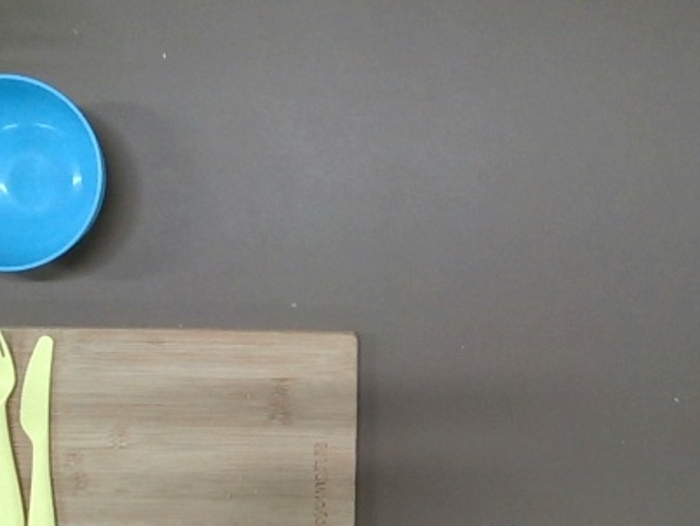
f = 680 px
Please report the distance between the lens and point (x=108, y=216).
A: 198.7 centimeters B: 100.8 centimeters C: 391.5 centimeters D: 51.1 centimeters
Answer:
D
What's the distance between point (x=636, y=269) and point (x=634, y=236)?
A: 7.4 centimeters B: 2.6 centimeters C: 5.2 centimeters D: 3.7 centimeters
Answer:
B
How far is point (x=9, y=441) from me, looking through this camera?
A: 101.4 centimeters B: 49.1 centimeters
Answer:
B
Distance between point (x=371, y=201) and point (x=9, y=441) please
A: 17.9 centimeters B: 32.7 centimeters C: 59.6 centimeters D: 9.8 centimeters
Answer:
B
How far does point (x=371, y=201) lie from the point of view of this shot?
A: 52.0 centimeters B: 12.7 centimeters C: 25.6 centimeters D: 105.4 centimeters
Answer:
A
Estimate depth: point (x=108, y=58).
A: 124.8 centimeters B: 51.1 centimeters C: 79.9 centimeters
Answer:
B
